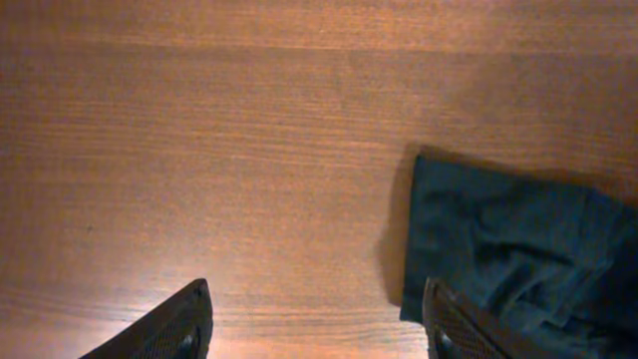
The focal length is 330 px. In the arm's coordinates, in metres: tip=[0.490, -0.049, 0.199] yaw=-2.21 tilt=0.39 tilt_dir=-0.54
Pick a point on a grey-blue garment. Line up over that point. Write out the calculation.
Grey-blue garment: at (525, 240)
Going straight down, the gripper lands at: (328, 201)
Error right in the picture ≈ 0.180 m
Error up in the picture ≈ -0.032 m
Picture right, in the arm's axes = (cos(yaw), sin(yaw)) = (cos(-2.21), sin(-2.21)) = (-0.597, -0.803)
Picture up, in the arm's axes = (-sin(yaw), cos(yaw)) = (0.803, -0.597)
Move = error right · picture right + error up · picture up = 0.180 · (-0.597, -0.803) + (-0.032) · (0.803, -0.597) = (-0.133, -0.125) m
Target = tip + move = (0.490, -0.049) + (-0.133, -0.125) = (0.357, -0.174) m
Distance to move = √((-0.133)² + (-0.125)²) = 0.183 m
Lined up before the move (within 0.02 m)? 0.183 ≥ 0.02, so no
